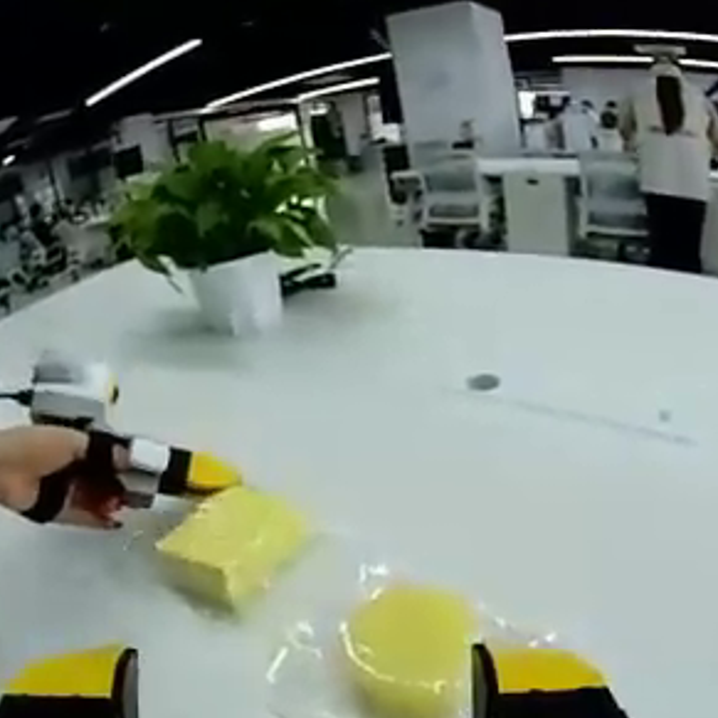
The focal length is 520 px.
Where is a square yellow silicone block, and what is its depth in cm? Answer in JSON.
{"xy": [233, 541], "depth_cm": 36.4}
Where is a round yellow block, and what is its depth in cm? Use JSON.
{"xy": [408, 650], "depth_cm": 26.0}
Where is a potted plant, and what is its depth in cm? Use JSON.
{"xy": [228, 235], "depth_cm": 75.5}
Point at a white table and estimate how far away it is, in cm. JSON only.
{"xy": [697, 556], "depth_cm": 29.4}
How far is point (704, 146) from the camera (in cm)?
169.2
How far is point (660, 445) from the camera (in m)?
0.409
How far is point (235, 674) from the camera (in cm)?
30.9
